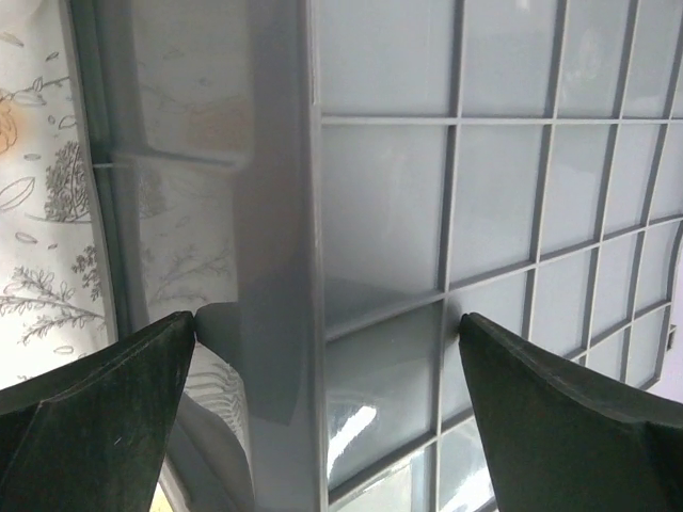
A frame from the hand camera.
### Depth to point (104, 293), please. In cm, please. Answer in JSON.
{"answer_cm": 23.3}

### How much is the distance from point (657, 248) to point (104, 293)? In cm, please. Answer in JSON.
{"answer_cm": 30.3}

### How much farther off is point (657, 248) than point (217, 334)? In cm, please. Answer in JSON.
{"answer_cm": 11.0}

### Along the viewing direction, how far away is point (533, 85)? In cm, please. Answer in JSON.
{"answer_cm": 17.0}

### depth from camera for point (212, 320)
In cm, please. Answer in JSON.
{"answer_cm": 15.0}

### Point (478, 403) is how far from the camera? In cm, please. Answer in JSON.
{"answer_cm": 13.0}

